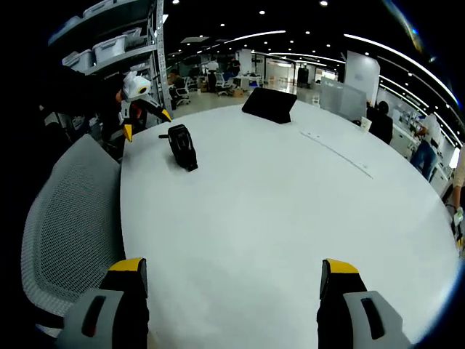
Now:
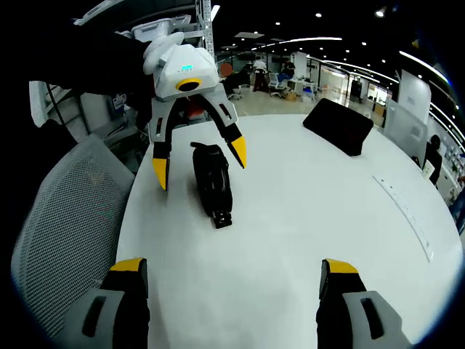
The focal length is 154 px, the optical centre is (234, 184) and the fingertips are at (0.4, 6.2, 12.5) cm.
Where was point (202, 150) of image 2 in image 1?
[174, 127]
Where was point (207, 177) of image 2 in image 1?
[179, 138]
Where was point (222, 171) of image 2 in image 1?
[188, 135]
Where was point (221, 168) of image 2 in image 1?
[187, 133]
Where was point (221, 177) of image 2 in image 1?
[188, 139]
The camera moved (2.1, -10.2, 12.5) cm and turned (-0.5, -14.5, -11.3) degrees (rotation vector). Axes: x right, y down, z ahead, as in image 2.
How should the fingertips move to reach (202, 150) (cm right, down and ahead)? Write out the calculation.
Same point in image 1: (174, 127)
Lens distortion: too large to triangulate
Depth by eye ≈ 21.9 cm
Right of the camera ≈ -4.7 cm
Down from the camera ≈ -4.9 cm
From the fingertips = (right, down, depth) − fingertips = (-4.7, -4.9, 21.9) − (0.4, 6.2, 12.5) = (-5.1, -11.1, 9.4) cm
Would closing now pinch that exact spot? no
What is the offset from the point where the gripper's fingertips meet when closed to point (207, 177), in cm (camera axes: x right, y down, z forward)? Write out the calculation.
Same point in image 1: (179, 138)
Lens distortion: too large to triangulate
Depth by eye ≈ 20.5 cm
Right of the camera = (x − centre x) × depth / focal length = (207 − 234) × 20.5 / 154 = -3.6 cm
Down from the camera = (y − centre y) × depth / focal length = (177 − 184) × 20.5 / 154 = -0.9 cm
From the fingertips = (right, down, depth) − fingertips = (-3.6, -0.9, 20.5) − (0.4, 6.2, 12.5) = (-4.0, -7.1, 8.0) cm
Would closing now pinch that exact spot? no
